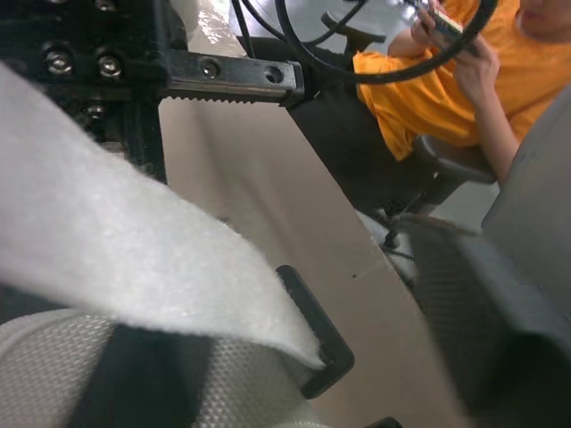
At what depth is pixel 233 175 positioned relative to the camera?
18.6 centimetres

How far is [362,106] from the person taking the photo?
3.215 feet

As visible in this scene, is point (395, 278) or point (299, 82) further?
point (395, 278)

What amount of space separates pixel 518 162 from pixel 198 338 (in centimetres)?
22.7

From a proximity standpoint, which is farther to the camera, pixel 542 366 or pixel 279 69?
pixel 279 69

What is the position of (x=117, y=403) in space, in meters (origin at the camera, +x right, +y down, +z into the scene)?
(-0.029, 0.033, 0.059)

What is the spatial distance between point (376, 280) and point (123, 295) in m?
0.138

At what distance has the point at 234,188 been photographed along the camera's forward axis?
0.180 meters

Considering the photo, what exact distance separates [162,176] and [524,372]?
99mm

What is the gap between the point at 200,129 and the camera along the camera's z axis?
198 mm

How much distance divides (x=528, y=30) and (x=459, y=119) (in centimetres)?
21.6

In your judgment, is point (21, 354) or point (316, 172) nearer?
point (21, 354)

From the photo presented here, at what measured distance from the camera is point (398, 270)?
18.5 centimetres

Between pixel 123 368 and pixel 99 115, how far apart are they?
2.70 inches

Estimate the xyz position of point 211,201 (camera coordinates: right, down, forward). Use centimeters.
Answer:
(-3.6, -0.5, 16.9)

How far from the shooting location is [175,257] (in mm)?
65

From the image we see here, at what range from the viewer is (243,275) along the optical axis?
7.4 cm

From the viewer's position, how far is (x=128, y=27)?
0.083 meters

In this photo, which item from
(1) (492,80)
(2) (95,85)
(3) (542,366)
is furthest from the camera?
(1) (492,80)

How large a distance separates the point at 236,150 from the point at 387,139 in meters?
0.824

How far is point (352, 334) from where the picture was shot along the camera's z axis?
0.150 m

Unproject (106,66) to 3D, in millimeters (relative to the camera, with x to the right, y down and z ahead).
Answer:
(-44, -36, 86)

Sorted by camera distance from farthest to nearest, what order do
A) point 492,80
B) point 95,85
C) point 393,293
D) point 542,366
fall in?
point 492,80
point 393,293
point 95,85
point 542,366
